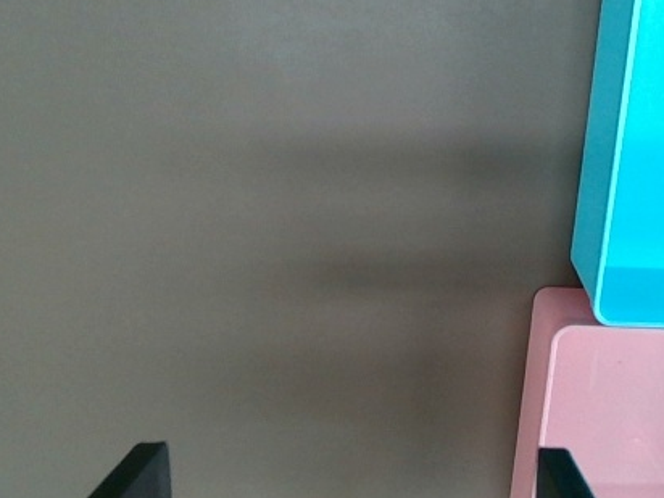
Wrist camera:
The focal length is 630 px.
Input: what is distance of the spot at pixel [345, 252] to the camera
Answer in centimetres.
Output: 53.9 centimetres
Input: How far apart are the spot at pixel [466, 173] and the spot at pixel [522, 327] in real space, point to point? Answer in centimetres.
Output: 15.0 centimetres
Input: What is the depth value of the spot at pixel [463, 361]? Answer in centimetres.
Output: 55.9 centimetres
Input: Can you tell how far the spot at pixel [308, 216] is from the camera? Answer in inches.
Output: 21.0 inches
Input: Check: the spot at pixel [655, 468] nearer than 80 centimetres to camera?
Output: Yes
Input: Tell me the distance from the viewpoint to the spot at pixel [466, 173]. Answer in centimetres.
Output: 50.8 centimetres
